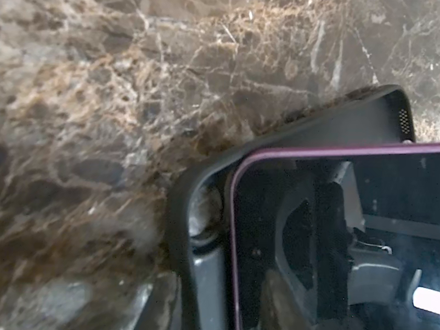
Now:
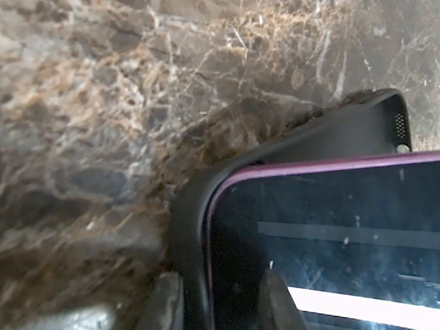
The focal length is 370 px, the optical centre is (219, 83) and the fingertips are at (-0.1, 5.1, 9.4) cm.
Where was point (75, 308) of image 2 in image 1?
[81, 284]
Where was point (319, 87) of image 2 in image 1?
[314, 76]
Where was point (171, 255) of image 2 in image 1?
[168, 239]
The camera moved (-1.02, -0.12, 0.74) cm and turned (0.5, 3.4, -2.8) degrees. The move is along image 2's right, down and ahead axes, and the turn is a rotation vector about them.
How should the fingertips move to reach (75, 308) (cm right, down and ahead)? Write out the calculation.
Match in image 1: (81, 284)
Lens distortion: small
Corrected for the turn = (81, 284) rotated by (-0.5, -3.4, 2.8) degrees = (45, 286)
Shift in x = 45 - 75 = -30 px
Pixels from centre = 45 - 219 = -174 px
Depth = (focal length * move right - pixels from centre * move ahead) / shift = (370 * (-1.02) - (-174) * 0.74) / (-30) = (-377.4 - (-128.76)) / (-30) = -248.64 / (-30) = 8.3 cm
Right of the camera ≈ -3.2 cm
Down from the camera ≈ 4.7 cm
From the fingertips = (right, down, depth) - fingertips = (-3.2, 4.7, 8.3) - (-0.1, 5.1, 9.4) = (-3.1, -0.4, -1.1) cm
Between the fingers? maybe
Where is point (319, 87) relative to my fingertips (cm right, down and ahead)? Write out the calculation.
Match in image 1: (314, 76)
Lens distortion: small
Corrected for the turn = (314, 76) rotated by (-0.5, -3.4, 2.8) degrees = (291, 83)
Shift in x = 291 - 319 = -28 px
Pixels from centre = 291 - 219 = 72 px
Depth = (focal length * move right - pixels from centre * move ahead) / shift = (370 * (-1.02) - 72 * 0.74) / (-28) = (-377.4 - 53.28) / (-28) = -430.68 / (-28) = 15.4 cm
Right of the camera = (x - centre x) * depth / focal length = (319 - 219) * 15.4 / 370 = 4.2 cm
Down from the camera = (y - centre y) * depth / focal length = (87 - 83) * 15.4 / 370 = 0.2 cm
From the fingertips = (right, down, depth) - fingertips = (4.2, 0.2, 15.4) - (-0.1, 5.1, 9.4) = (4.3, -4.9, 6.0) cm
Between the fingers? no
